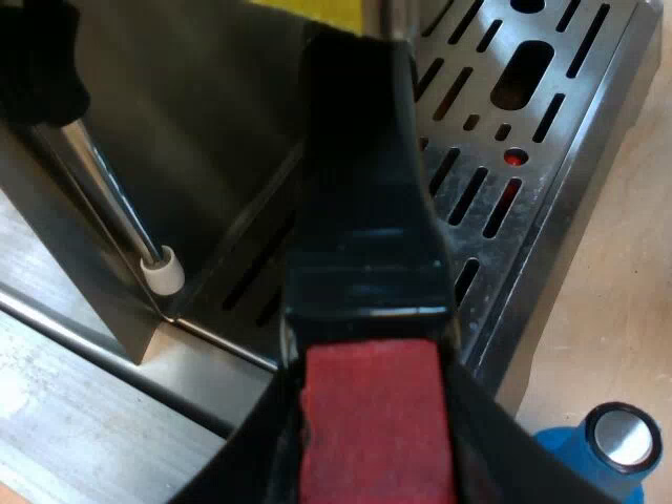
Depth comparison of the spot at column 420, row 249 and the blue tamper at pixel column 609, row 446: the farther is the blue tamper at pixel column 609, row 446.
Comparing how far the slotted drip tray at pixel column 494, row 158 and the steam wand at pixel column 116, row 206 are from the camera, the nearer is the steam wand.
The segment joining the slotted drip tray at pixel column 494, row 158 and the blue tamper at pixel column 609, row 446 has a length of 14.0 centimeters.
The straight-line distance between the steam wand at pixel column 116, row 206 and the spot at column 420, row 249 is 12.9 centimeters.
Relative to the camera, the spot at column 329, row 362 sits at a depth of 9.0 centimeters.
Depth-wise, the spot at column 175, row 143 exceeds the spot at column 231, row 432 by 12.8 centimeters.
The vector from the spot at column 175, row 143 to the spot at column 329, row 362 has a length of 15.0 centimeters.
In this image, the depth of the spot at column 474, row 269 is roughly 25.8 centimeters.
